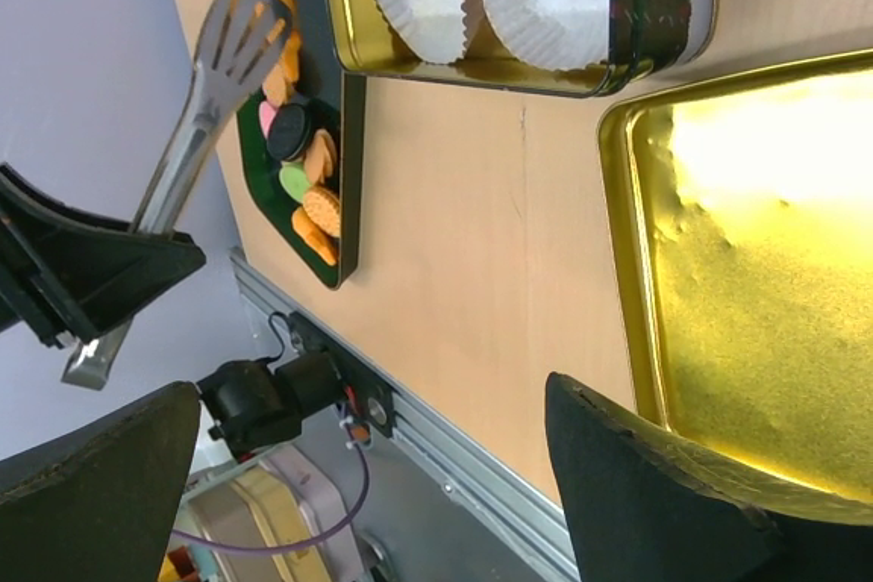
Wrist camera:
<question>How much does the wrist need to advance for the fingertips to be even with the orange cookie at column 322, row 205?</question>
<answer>29.0 centimetres.</answer>
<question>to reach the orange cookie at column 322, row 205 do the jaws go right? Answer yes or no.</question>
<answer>No.</answer>
